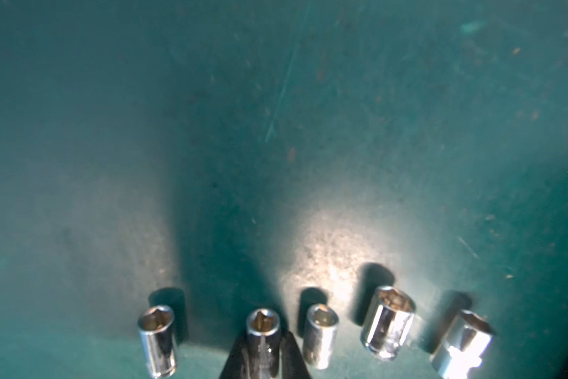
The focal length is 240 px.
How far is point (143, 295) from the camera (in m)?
0.083
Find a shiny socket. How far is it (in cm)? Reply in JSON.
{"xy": [155, 323], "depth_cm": 8.1}
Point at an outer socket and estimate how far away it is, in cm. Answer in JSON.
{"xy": [389, 318], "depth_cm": 8.2}
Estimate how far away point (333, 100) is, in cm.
6.5
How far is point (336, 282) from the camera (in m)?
0.087
